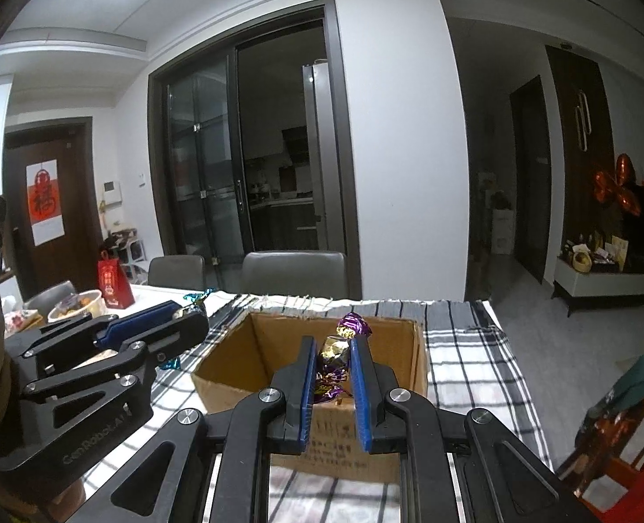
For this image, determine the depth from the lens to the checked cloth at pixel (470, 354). Roughly 0.428 metres.
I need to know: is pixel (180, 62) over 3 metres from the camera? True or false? False.
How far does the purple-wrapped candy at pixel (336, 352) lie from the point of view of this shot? Roughly 0.117 metres.
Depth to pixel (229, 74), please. Roughly 1.440 metres.
